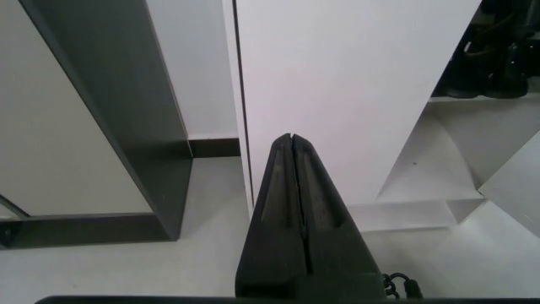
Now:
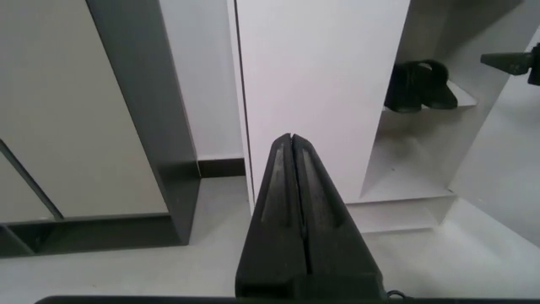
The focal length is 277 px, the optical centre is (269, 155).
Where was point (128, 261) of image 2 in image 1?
[113, 256]
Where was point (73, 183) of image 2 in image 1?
[33, 183]
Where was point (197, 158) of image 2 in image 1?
[188, 137]
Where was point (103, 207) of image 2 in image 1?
[75, 206]
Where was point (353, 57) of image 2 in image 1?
[400, 41]
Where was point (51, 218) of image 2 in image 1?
[15, 217]
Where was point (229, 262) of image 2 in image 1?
[224, 260]
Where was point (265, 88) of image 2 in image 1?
[272, 79]
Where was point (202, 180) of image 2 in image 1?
[195, 160]
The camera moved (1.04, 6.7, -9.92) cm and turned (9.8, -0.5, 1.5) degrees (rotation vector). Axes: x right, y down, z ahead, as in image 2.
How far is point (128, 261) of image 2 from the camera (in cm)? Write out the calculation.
In image 1: (113, 256)
Lens distortion: small
Without the rotation = (113, 256) rotated by (-9.8, 0.5, -1.5) degrees = (107, 318)
Parallax in y = 318 - 261 = 57 px
Pixels from centre = 318 - 155 = 163 px
Depth = (focal length * move down - pixels from centre * move ahead) / parallax = (277 * 6.7 - 163 * (-9.92)) / 57 = (1855.9 - (-1616.96)) / 57 = 3472.86 / 57 = 60.9 cm
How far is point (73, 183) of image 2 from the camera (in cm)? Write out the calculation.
In image 1: (33, 183)
Lens distortion: small
Without the rotation = (33, 183) rotated by (-9.8, 0.5, -1.5) degrees = (31, 238)
Parallax in y = 238 - 183 = 55 px
Pixels from centre = 238 - 155 = 83 px
Depth = (focal length * move down - pixels from centre * move ahead) / parallax = (277 * 6.7 - 83 * (-9.92)) / 55 = (1855.9 - (-823.36)) / 55 = 2679.26 / 55 = 48.7 cm
